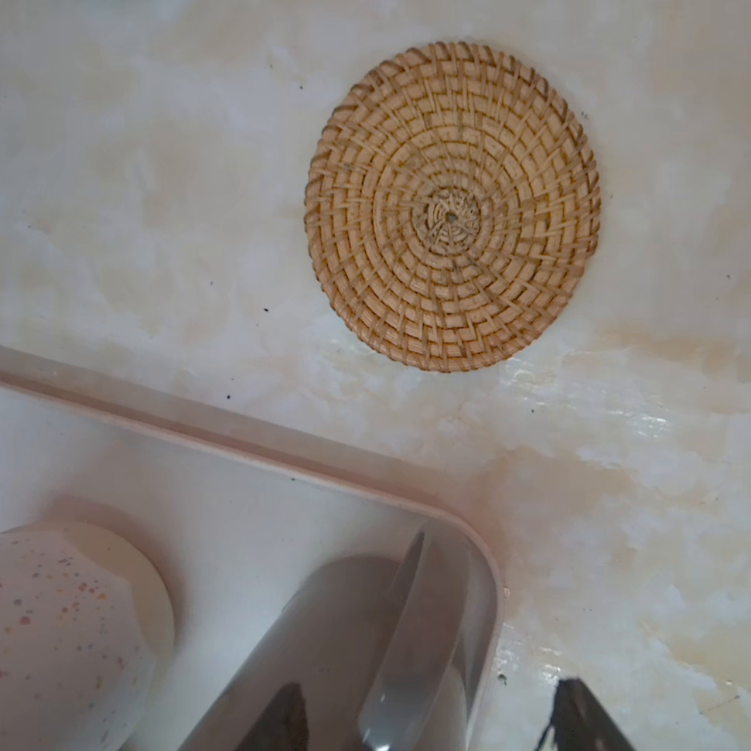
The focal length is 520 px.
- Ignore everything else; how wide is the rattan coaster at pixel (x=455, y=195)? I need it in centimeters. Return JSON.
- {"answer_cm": 10.6}
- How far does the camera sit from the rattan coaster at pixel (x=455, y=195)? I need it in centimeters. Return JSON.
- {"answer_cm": 19.0}
